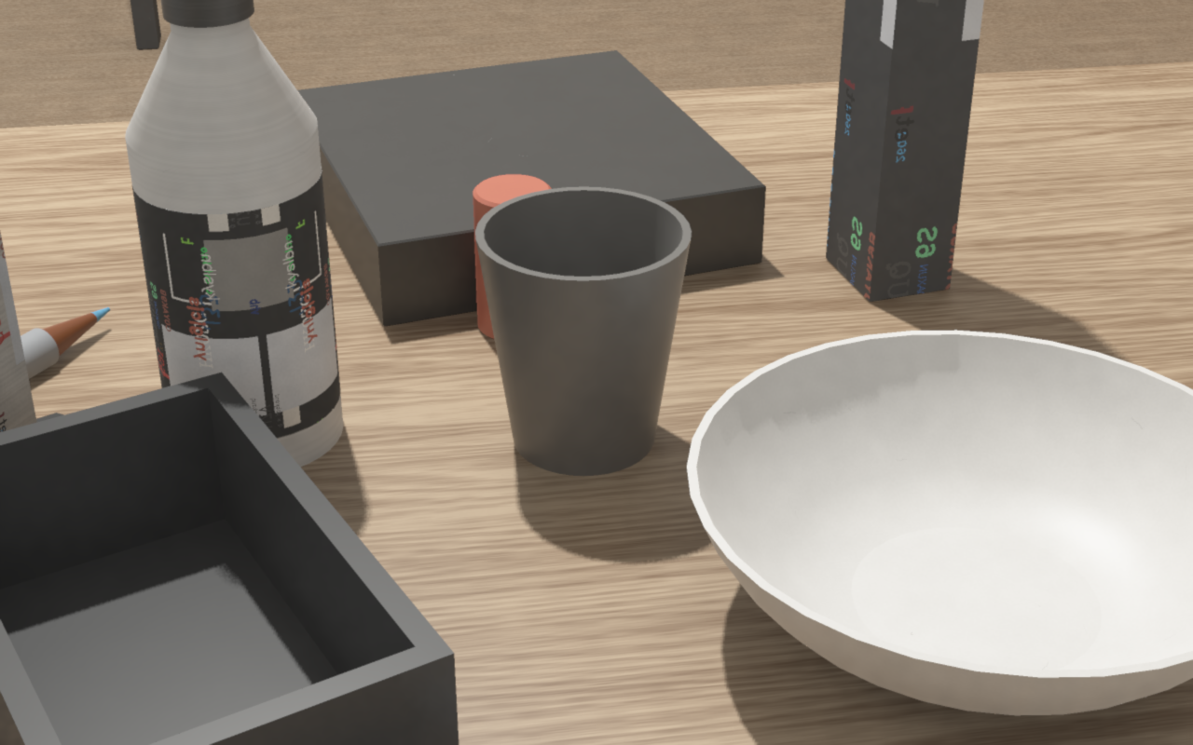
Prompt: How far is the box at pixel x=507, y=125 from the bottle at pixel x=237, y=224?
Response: roughly 261mm

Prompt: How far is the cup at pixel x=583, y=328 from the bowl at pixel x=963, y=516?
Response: roughly 148mm

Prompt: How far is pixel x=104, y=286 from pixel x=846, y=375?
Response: roughly 342mm

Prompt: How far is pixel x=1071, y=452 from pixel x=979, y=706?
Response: roughly 153mm

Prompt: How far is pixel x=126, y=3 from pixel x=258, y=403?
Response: roughly 3522mm

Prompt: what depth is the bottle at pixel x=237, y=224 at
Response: roughly 579mm

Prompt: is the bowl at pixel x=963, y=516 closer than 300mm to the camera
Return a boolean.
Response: false

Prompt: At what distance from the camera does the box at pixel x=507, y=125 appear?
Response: roughly 819mm

